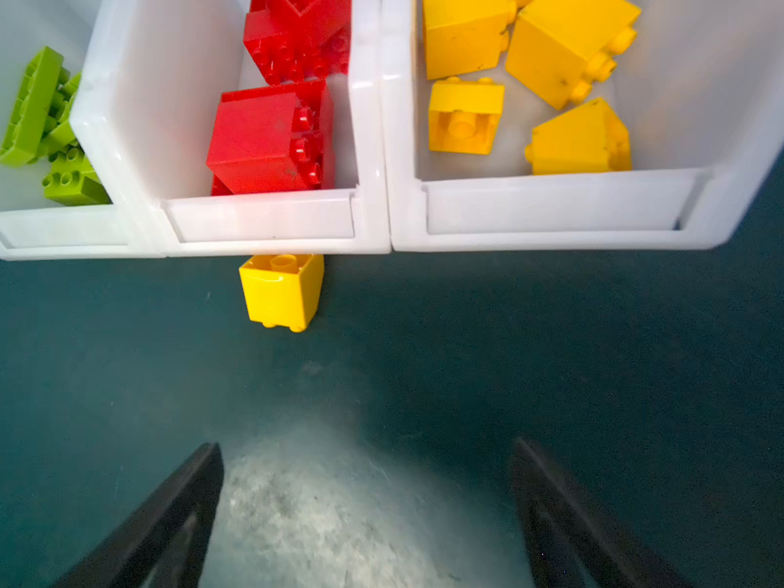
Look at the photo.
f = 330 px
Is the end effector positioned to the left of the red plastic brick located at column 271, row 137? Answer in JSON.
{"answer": false}
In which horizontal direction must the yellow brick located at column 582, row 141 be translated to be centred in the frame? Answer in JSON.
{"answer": "left"}
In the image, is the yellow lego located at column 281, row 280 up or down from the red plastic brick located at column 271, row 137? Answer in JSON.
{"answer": "down"}
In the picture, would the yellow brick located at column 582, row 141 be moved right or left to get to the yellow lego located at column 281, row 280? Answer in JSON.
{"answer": "left"}
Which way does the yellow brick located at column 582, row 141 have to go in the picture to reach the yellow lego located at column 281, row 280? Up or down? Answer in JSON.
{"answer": "down"}
